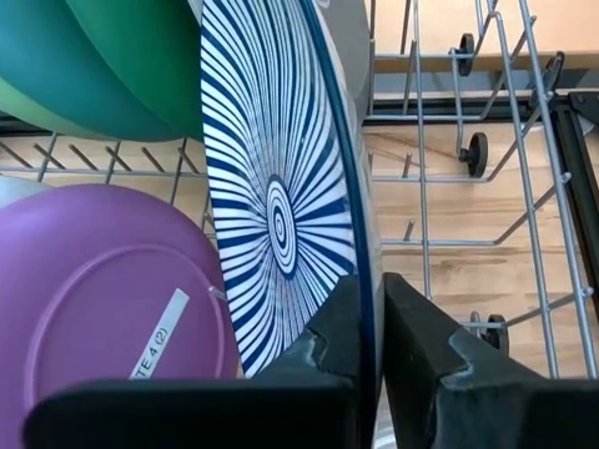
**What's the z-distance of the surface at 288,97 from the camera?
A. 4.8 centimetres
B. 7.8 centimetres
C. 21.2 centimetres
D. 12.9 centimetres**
D

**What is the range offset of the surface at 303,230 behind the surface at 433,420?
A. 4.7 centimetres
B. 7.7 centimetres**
B

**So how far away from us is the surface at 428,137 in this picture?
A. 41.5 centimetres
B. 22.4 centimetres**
A

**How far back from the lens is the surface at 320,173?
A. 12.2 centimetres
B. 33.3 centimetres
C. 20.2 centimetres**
A

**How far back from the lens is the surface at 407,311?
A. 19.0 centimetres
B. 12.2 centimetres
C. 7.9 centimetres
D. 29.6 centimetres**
C

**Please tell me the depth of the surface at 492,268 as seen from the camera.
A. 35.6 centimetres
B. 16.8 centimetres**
A

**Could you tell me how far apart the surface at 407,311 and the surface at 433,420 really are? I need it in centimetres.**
2.2 centimetres

